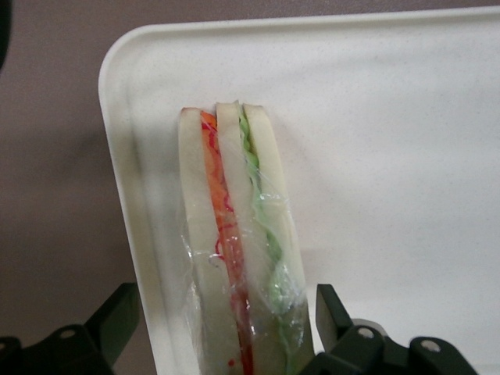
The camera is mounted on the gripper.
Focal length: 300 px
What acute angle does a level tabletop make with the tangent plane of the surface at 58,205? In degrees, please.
0
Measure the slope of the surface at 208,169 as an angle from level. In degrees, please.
45
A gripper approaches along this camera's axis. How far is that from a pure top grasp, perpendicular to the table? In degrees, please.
18
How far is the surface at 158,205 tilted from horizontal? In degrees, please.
0
